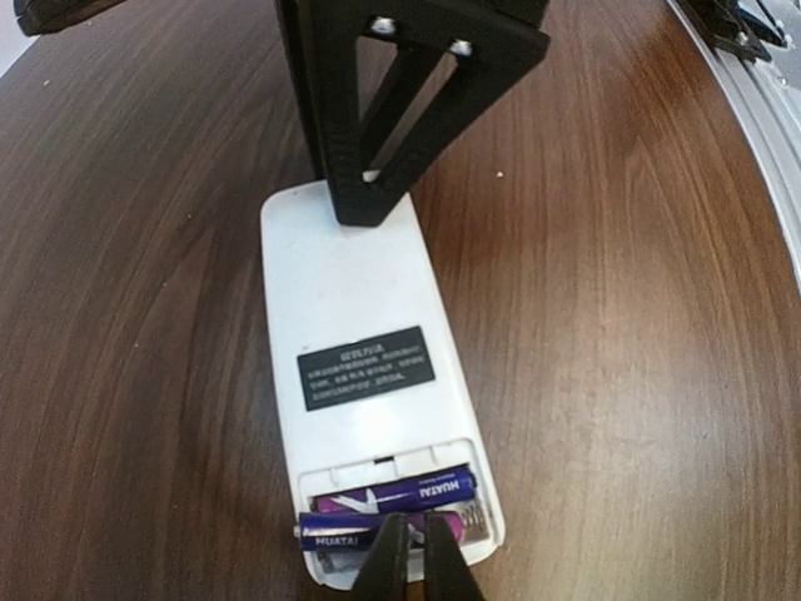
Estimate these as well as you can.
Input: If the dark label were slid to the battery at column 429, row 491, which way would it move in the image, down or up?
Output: Down
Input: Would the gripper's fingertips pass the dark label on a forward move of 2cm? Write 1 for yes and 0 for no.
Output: 0
